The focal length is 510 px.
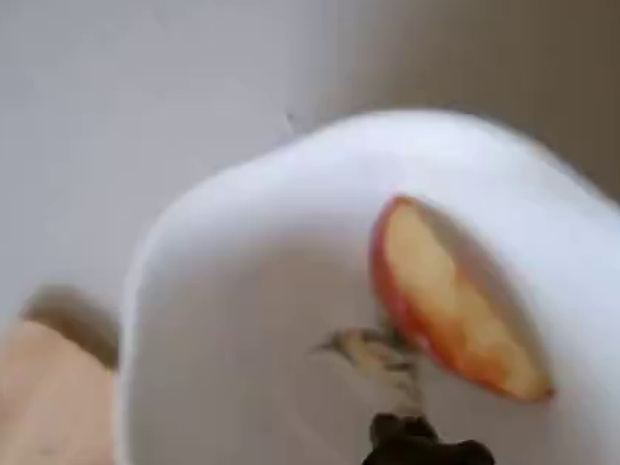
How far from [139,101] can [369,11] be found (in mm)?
93

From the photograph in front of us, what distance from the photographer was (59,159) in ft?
0.677

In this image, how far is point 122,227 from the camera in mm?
204

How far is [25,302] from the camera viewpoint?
0.707 feet

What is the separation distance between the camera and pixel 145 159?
199mm

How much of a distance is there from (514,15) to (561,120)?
3.7cm

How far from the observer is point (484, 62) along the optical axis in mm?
178

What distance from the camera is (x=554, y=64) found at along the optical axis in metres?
0.174

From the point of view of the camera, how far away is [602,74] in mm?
173

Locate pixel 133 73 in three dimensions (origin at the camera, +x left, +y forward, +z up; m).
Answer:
(0.071, 0.198, 0.064)

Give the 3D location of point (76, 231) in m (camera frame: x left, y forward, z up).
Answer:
(0.100, 0.209, 0.000)

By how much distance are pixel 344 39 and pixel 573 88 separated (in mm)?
75

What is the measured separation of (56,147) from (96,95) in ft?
0.095

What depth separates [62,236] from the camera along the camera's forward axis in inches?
8.28

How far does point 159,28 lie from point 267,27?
0.145 feet

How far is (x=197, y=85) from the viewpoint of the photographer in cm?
19.4

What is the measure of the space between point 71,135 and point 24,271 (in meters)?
0.066

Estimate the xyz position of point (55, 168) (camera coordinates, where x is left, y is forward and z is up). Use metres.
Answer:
(0.109, 0.207, 0.028)
